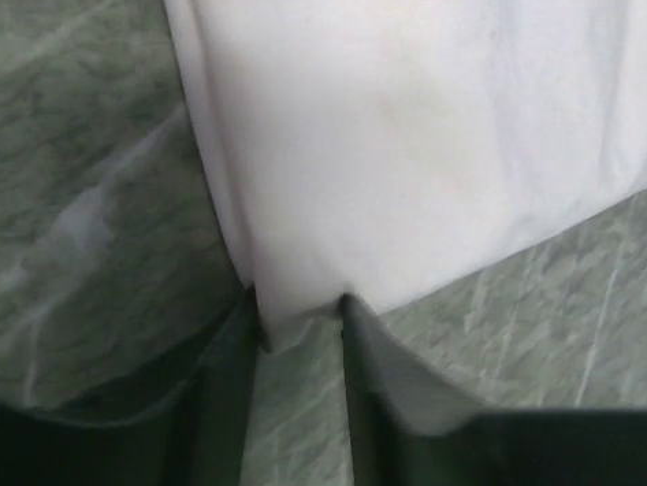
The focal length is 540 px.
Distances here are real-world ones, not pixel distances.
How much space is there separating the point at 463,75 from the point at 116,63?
10.2 cm

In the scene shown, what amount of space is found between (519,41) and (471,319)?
0.10 m

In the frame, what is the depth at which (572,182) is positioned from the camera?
20.7 centimetres

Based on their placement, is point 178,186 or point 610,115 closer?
point 178,186

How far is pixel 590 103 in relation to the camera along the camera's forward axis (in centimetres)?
20.3

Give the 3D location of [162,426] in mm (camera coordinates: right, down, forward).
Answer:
(-19, 21, 62)

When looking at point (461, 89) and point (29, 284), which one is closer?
point (29, 284)

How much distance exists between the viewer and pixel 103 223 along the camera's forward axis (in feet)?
0.41

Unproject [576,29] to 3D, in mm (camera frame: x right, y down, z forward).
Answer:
(92, -78, 193)

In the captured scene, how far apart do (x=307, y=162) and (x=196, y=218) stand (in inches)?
1.31

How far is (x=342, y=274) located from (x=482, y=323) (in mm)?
87

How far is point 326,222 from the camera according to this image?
15.2cm

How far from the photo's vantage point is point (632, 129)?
223 mm

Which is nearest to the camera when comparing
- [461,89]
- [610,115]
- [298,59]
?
[298,59]

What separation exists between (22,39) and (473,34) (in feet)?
0.41

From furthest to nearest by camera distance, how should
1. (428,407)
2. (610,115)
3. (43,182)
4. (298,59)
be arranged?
1. (610,115)
2. (298,59)
3. (43,182)
4. (428,407)

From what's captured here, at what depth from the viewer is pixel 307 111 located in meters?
0.14

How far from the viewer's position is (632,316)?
298mm

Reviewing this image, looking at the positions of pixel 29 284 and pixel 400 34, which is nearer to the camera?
pixel 29 284

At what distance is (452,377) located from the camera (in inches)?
8.40

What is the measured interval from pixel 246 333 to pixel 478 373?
135 millimetres

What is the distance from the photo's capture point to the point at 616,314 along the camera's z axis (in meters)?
0.28

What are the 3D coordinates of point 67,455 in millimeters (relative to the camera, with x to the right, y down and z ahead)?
(-22, 18, 45)
